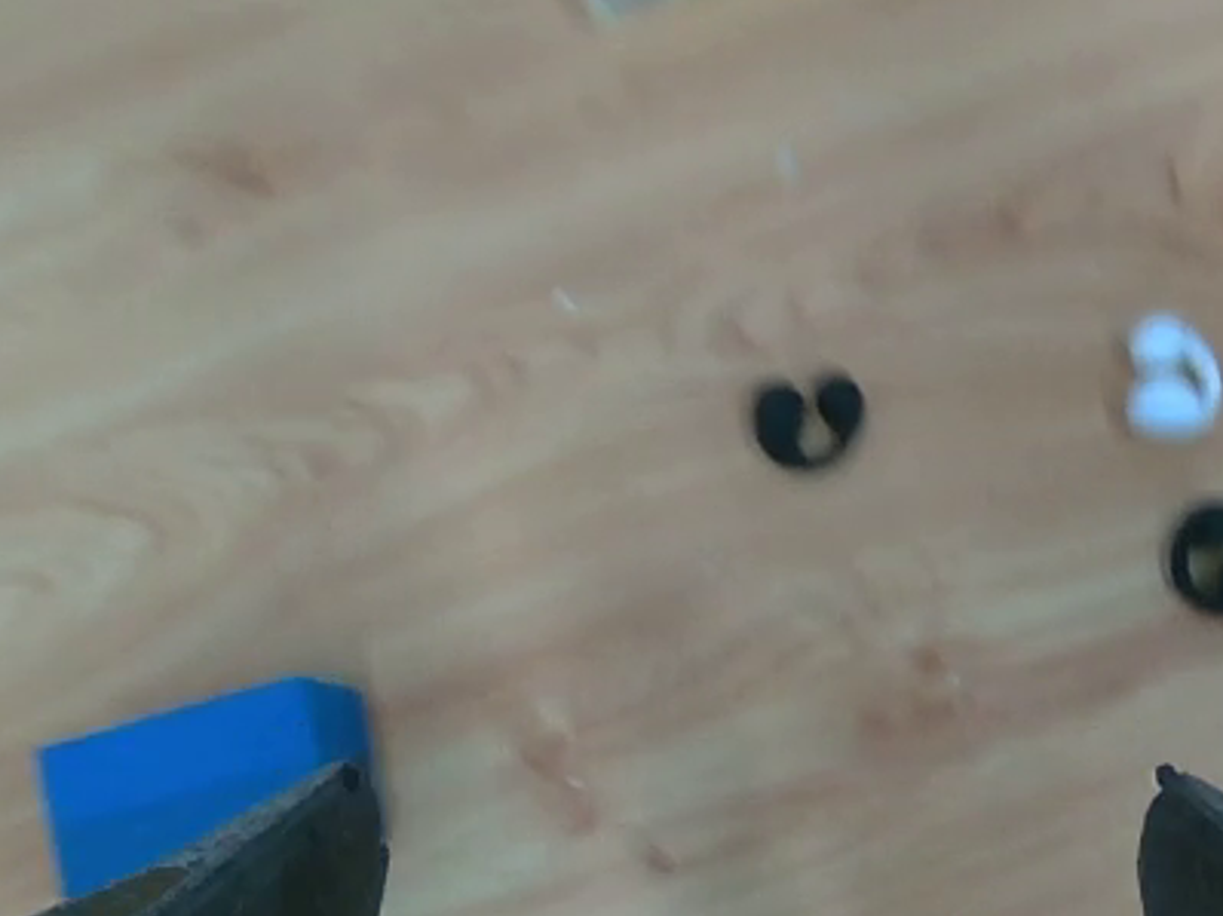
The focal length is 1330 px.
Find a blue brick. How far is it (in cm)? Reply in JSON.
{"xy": [157, 779], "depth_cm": 29.0}
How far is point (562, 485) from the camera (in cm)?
32.5
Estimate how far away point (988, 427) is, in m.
0.32
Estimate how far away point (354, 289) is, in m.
0.34
